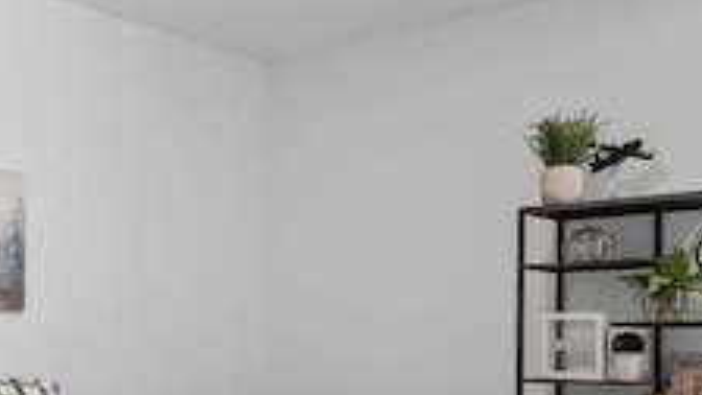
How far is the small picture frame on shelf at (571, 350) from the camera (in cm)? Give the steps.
Edge pixels: (540, 346), (608, 346)
Actual size ~ 25.1 cm
Size in the image = 608 - 540 = 68 px
Focal length ~ 1080 px
Distance from the camera = focal length * actual size / size in the image = 1080 * 25.1 / 68 = 398.6 cm
